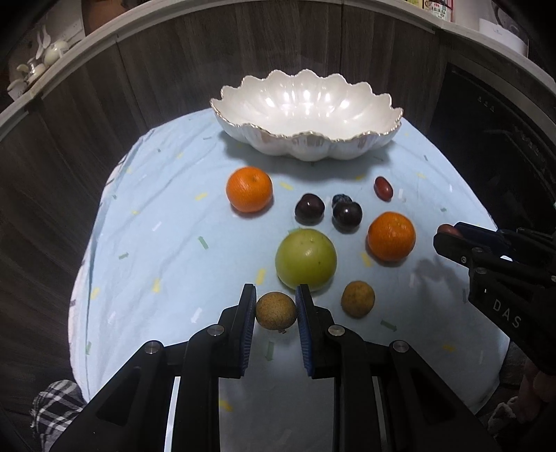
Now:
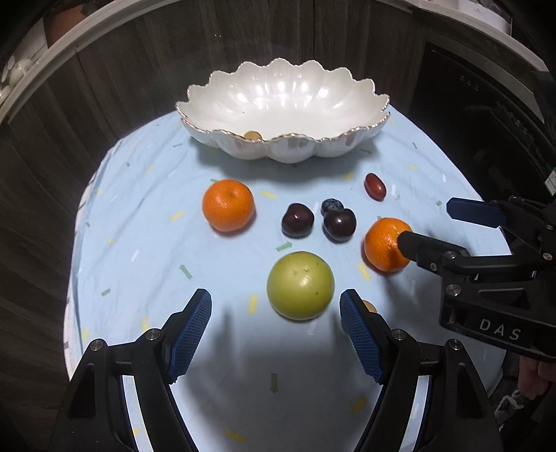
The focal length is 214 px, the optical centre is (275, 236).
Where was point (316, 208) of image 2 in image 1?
[327, 201]
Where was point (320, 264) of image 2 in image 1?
[325, 239]
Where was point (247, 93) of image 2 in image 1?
[275, 98]
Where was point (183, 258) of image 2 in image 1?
[202, 231]
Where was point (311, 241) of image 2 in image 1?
[320, 228]
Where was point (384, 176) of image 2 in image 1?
[393, 180]
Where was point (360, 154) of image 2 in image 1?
[373, 161]
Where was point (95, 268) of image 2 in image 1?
[116, 235]
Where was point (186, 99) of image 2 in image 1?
[219, 97]
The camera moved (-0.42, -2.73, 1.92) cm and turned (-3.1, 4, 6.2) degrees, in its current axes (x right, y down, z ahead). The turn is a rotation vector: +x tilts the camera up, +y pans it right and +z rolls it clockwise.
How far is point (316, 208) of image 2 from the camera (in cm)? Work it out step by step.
Match in image 1: (327, 201)
Lens distortion: small
Without the rotation = (327, 201) rotated by (3.1, -4, -6.2) degrees = (307, 185)
Shift in y = 185 - 208 = -23 px
Pixels from centre = 185 - 236 = -51 px
Depth = (focal length × move down - pixels from centre × move ahead) / shift = (214 × (-2.73) - (-51) × 1.92) / (-23) = (-584.22 - (-97.92)) / (-23) = -486.3 / (-23) = 21.1 cm
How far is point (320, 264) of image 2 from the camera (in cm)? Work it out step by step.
Match in image 1: (325, 239)
Lens distortion: small
Without the rotation = (325, 239) rotated by (3.1, -4, -6.2) degrees = (309, 223)
Shift in y = 223 - 264 = -41 px
Pixels from centre = 223 - 236 = -13 px
Depth = (focal length × move down - pixels from centre × move ahead) / shift = (214 × (-2.73) - (-13) × 1.92) / (-41) = (-584.22 - (-24.96)) / (-41) = -559.26 / (-41) = 13.6 cm
